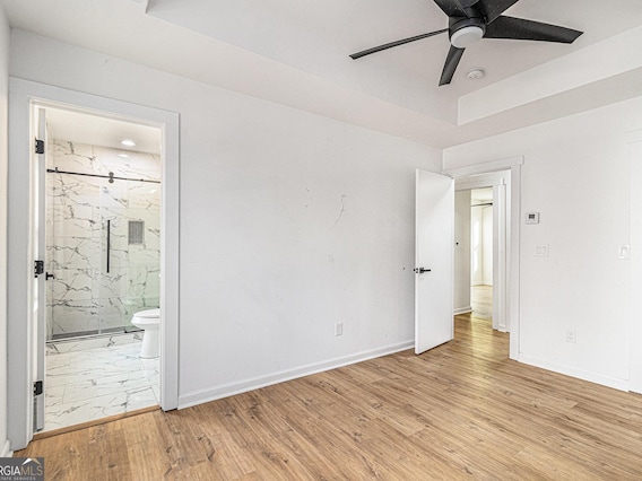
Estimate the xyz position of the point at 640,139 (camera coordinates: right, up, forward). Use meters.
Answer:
(2.60, 0.82, 2.72)

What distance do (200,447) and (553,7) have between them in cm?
346

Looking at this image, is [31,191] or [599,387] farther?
[599,387]

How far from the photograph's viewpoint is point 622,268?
9.28 ft

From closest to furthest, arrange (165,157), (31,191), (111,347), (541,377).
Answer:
(31,191) → (165,157) → (541,377) → (111,347)

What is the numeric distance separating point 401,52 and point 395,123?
85 centimetres

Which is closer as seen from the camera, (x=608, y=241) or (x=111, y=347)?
(x=608, y=241)

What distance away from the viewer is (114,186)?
4.64 m

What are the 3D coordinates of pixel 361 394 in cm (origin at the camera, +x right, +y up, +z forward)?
(33, -125, 279)

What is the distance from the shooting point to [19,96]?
2.08 m

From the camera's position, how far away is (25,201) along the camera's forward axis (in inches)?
82.3

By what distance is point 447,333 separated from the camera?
423 centimetres

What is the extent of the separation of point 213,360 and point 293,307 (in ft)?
2.58

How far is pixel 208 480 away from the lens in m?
1.79

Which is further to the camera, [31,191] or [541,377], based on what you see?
[541,377]

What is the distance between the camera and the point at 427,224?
390 cm

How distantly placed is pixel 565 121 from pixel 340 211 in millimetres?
2278

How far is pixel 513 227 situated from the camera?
3.58 m

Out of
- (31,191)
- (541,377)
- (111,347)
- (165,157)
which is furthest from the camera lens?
(111,347)

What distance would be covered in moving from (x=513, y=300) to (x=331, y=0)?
3.20 m

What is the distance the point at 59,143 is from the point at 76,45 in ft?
8.70

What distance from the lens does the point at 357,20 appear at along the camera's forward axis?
234 centimetres

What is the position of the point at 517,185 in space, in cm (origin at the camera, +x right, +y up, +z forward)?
(205, 57, 354)
